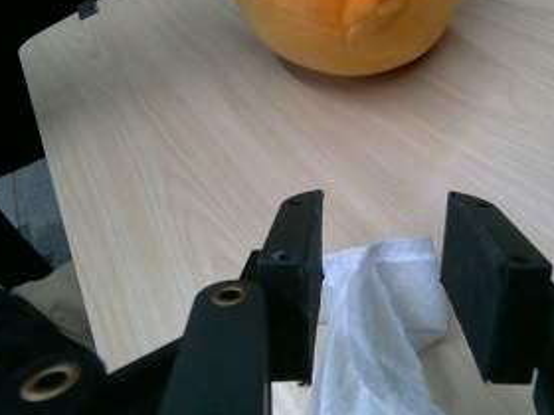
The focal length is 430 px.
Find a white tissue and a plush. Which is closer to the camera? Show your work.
White tissue: pixel (384, 297), depth ≈ 15.1 cm
Plush: pixel (349, 12), depth ≈ 20.7 cm
Comparison: 15.1 < 20.7
Closer: white tissue
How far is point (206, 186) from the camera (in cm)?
24.9
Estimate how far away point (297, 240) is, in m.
0.081
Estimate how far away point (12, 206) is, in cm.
146.8
